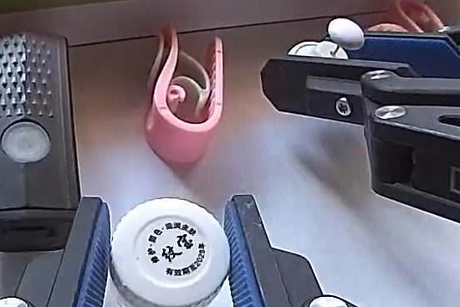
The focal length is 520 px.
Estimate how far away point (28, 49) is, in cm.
15.3
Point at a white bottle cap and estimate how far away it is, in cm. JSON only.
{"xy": [167, 250], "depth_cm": 10.9}
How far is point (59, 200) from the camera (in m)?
0.122
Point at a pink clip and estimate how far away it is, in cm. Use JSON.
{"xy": [186, 91], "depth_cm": 16.8}
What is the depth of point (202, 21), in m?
0.202
